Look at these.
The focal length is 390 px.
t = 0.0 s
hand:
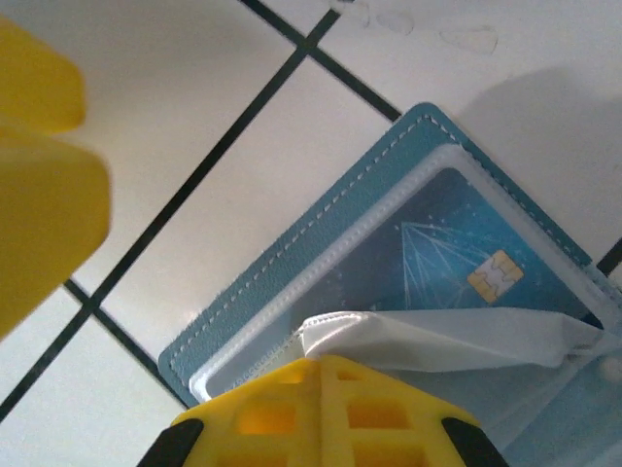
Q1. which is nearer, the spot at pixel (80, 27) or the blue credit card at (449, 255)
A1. the blue credit card at (449, 255)

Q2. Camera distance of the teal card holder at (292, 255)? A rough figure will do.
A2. about 10 centimetres

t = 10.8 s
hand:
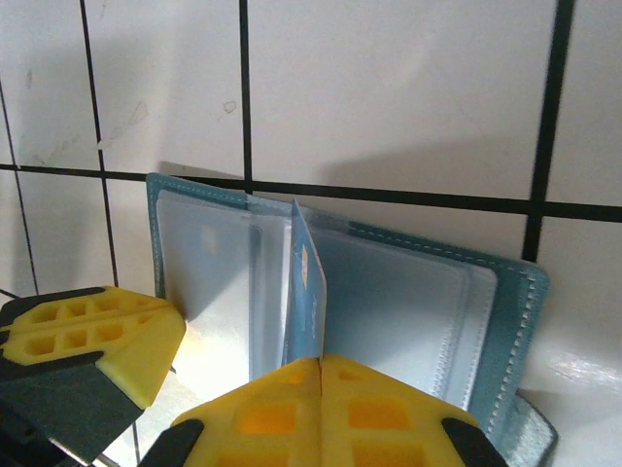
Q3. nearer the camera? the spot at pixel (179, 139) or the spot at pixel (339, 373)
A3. the spot at pixel (339, 373)

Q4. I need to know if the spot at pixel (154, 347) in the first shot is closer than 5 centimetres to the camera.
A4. no

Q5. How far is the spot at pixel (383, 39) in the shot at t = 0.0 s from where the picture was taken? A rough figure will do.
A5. about 11 centimetres

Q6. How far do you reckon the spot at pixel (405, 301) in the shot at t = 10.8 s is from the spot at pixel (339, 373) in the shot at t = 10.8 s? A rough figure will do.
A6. about 5 centimetres

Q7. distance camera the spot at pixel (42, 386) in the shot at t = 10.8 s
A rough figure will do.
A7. about 13 centimetres

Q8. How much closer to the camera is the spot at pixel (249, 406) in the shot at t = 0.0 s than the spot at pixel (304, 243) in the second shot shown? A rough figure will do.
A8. 5 centimetres

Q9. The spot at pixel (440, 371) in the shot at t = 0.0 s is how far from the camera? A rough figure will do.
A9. about 9 centimetres

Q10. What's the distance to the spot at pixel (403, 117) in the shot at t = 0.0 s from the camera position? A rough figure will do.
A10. about 11 centimetres

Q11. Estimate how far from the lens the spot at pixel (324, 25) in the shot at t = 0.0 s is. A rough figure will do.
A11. about 11 centimetres

